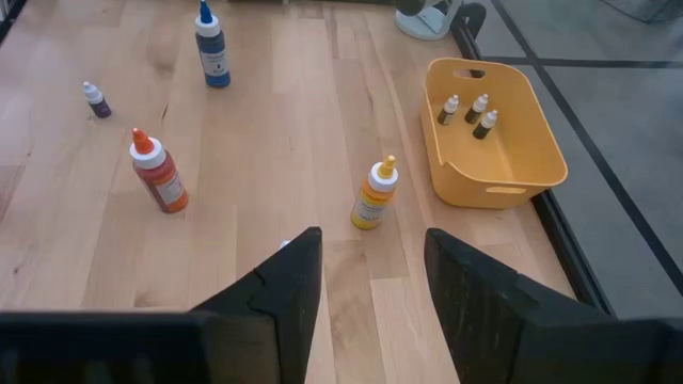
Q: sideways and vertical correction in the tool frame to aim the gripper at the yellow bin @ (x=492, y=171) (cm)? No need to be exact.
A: right 20 cm / down 9 cm
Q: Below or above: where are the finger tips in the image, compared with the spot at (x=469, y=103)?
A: below
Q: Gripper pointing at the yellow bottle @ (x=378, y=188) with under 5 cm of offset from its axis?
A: no
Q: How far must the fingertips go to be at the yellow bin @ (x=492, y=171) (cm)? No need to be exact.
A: 42 cm
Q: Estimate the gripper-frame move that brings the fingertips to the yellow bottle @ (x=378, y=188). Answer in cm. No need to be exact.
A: right 3 cm / down 6 cm / forward 22 cm
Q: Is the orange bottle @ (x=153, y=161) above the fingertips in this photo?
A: yes
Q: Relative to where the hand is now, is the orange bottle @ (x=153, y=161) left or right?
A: left
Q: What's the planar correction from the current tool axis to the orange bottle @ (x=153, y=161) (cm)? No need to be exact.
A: left 18 cm / down 3 cm
